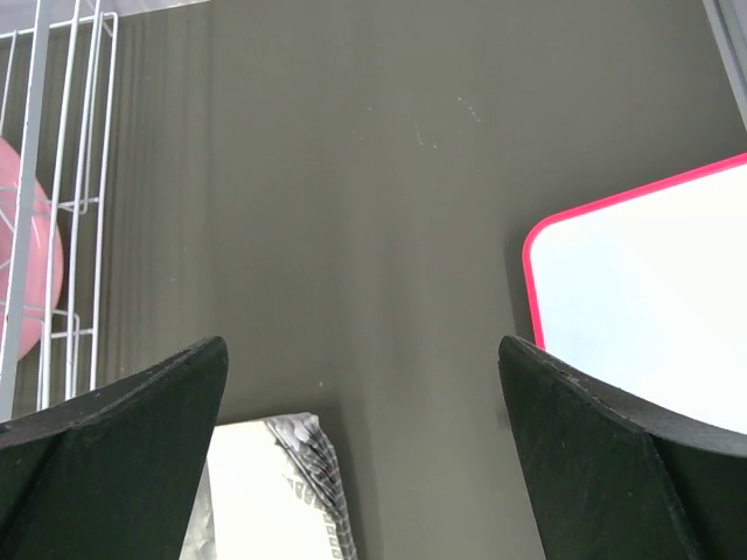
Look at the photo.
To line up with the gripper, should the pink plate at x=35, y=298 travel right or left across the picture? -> right
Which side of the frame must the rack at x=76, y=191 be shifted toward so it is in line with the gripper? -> right
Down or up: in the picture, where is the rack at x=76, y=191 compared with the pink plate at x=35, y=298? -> up
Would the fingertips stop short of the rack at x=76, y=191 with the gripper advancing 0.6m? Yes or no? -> no
